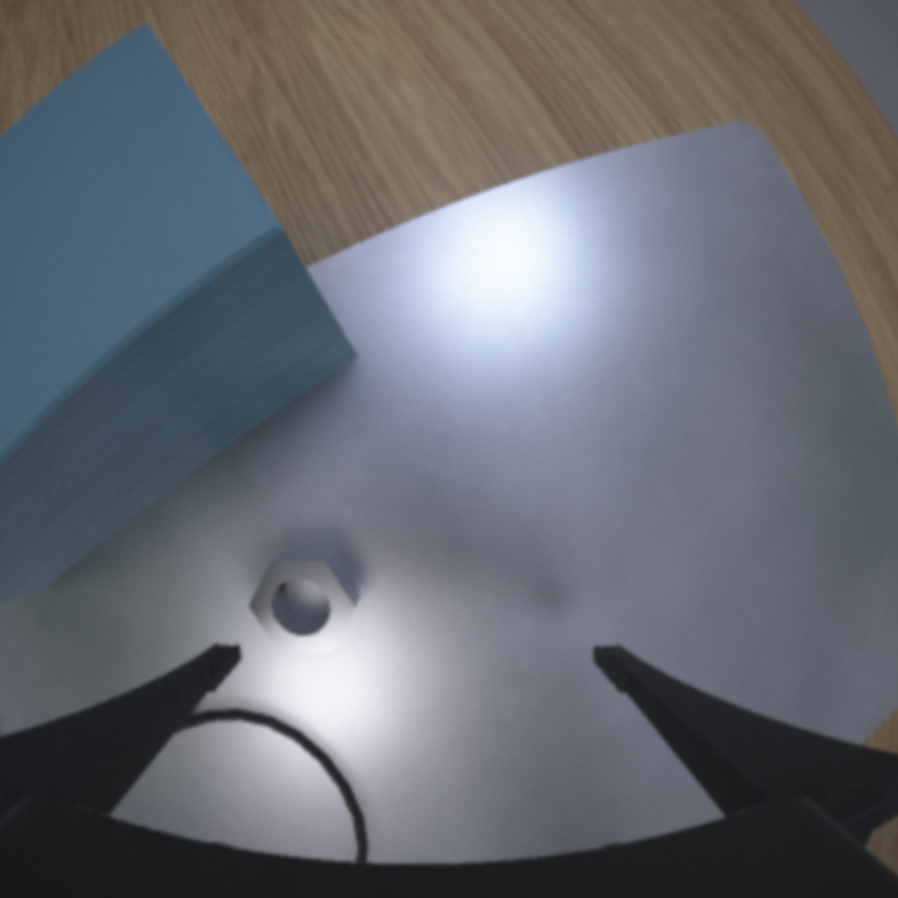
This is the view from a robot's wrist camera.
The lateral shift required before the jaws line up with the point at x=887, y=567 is 8 inches to the right.
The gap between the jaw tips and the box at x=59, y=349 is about 4 inches.
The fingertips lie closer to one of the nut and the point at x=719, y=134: the nut.
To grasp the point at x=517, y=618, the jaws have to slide right.
